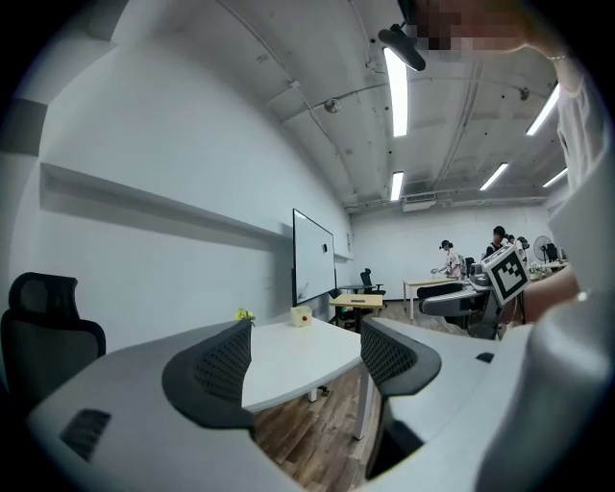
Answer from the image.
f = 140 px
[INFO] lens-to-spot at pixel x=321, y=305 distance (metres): 2.54
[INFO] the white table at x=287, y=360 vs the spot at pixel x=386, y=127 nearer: white table at x=287, y=360
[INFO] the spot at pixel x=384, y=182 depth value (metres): 3.51
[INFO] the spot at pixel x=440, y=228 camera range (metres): 3.87
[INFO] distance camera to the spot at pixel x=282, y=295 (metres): 1.54
